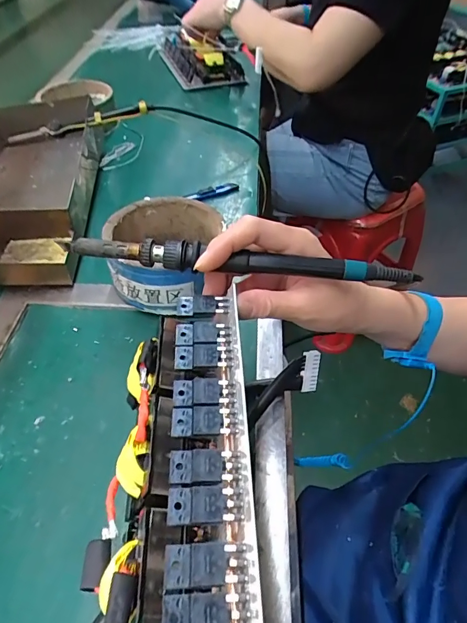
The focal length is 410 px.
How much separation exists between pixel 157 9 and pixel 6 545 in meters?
1.352

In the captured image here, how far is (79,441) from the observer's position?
33.4cm

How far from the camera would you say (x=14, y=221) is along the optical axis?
435mm

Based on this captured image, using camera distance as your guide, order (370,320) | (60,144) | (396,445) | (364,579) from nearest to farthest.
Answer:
(370,320) < (364,579) < (60,144) < (396,445)

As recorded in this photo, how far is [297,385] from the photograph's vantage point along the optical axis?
0.353 m

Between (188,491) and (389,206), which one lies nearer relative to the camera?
(188,491)

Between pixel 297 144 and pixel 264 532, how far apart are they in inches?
36.51

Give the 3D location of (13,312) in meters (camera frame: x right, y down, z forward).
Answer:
(-0.226, 0.001, 0.419)

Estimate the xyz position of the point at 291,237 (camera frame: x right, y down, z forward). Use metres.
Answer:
(0.039, -0.049, 0.274)

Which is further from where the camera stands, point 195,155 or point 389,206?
point 389,206

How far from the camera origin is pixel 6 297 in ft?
1.418

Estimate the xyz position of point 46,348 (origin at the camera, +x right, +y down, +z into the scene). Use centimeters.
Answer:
(-18.2, 3.6, 39.7)

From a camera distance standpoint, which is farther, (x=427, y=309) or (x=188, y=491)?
(x=427, y=309)

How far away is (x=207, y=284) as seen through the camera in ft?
0.944

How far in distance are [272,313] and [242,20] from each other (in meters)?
0.686

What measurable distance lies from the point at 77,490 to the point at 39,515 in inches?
1.15

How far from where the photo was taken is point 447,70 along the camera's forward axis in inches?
71.24

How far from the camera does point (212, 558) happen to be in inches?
6.51

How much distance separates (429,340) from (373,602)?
0.722 ft

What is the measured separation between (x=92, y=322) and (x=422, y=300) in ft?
1.017

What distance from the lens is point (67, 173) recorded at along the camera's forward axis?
0.567 meters

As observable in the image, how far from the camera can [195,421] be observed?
0.673 ft

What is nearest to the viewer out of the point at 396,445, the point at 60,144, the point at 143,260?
the point at 143,260
